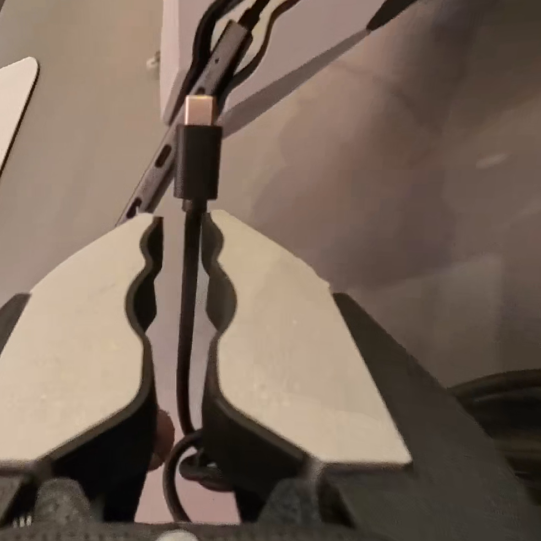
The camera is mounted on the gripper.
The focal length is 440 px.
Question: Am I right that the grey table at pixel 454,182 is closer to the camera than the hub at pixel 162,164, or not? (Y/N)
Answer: N.

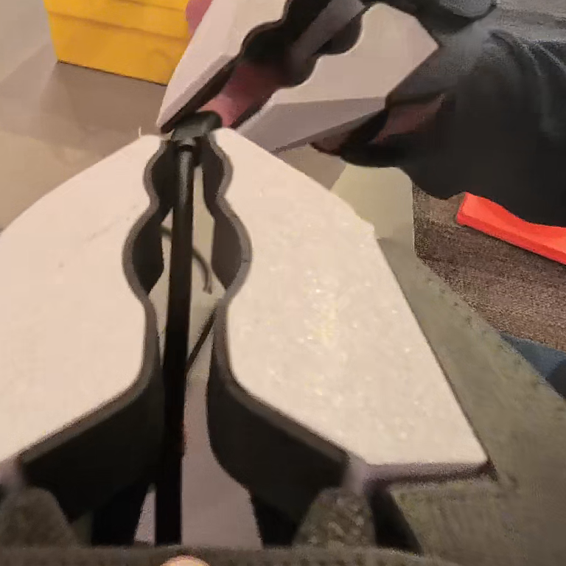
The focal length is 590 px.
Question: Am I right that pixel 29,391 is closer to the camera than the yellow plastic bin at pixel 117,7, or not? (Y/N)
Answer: Y.

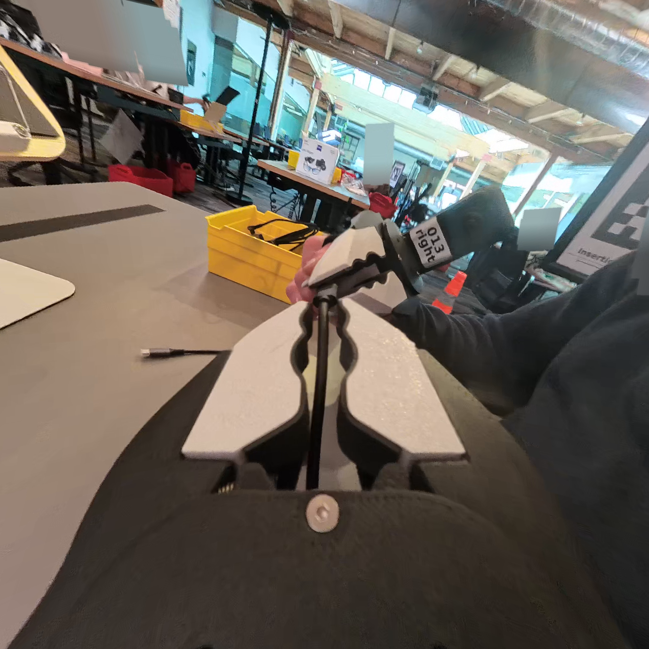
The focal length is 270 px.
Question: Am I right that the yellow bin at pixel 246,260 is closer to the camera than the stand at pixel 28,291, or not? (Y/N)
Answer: N.

